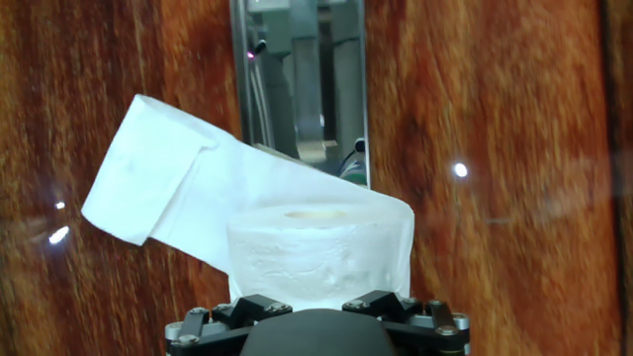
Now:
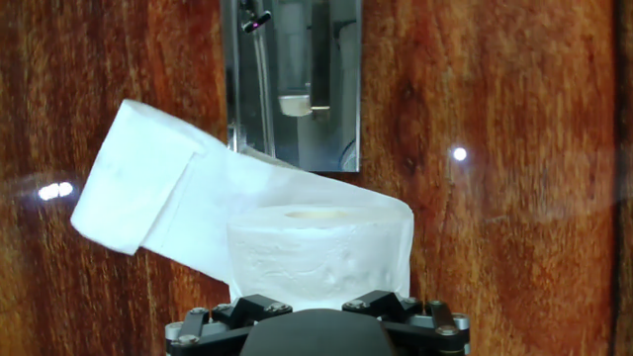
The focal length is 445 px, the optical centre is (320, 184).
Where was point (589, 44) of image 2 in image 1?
[581, 72]
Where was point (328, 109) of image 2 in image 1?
[337, 145]
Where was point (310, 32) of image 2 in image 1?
[318, 81]
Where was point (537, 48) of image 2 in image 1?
[532, 79]
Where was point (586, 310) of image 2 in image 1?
[595, 314]
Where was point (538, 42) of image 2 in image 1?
[532, 73]
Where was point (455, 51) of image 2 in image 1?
[454, 87]
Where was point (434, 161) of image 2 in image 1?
[441, 189]
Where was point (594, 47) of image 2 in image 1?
[586, 75]
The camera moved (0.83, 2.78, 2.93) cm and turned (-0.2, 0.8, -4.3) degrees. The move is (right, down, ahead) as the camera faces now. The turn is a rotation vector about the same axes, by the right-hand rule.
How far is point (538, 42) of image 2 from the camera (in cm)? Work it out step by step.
In image 1: (532, 73)
Lens distortion: small
With the camera's turn undone = (532, 73) rotated by (0.2, -0.8, 4.3) degrees = (532, 88)
Parallax in y = 88 - 42 = 46 px
Pixels from centre = 88 - 184 = -96 px
Depth = (focal length * move down - pixels from centre * move ahead) / parallax = (445 * 2.78 - (-96) * 2.93) / 46 = (1237.1 - (-281.28)) / 46 = 1518.38 / 46 = 33.0 cm
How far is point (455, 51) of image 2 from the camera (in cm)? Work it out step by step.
In image 1: (454, 87)
Lens distortion: small
With the camera's turn undone = (454, 87) rotated by (0.2, -0.8, 4.3) degrees = (454, 96)
Parallax in y = 96 - 51 = 45 px
Pixels from centre = 96 - 184 = -88 px
Depth = (focal length * move down - pixels from centre * move ahead) / parallax = (445 * 2.78 - (-88) * 2.93) / 45 = (1237.1 - (-257.84)) / 45 = 1494.94 / 45 = 33.2 cm
